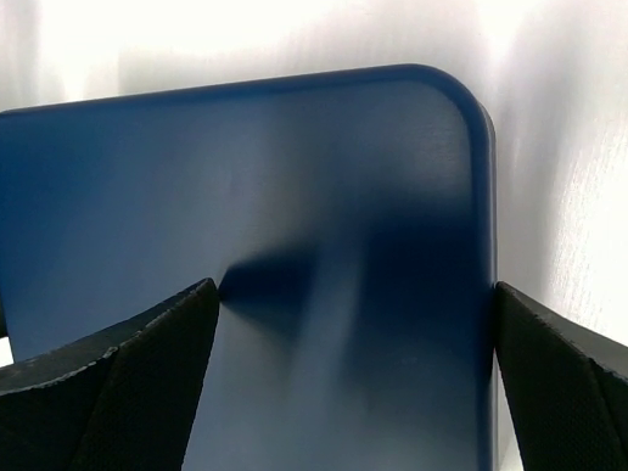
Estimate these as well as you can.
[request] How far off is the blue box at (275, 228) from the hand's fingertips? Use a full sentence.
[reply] Right now, the blue box at (275, 228) is 1.2 inches from the gripper tips.
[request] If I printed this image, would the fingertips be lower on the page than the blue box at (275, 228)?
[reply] Yes.
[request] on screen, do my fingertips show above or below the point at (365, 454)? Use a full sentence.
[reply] The fingertips appear above the point at (365, 454) in the photo.
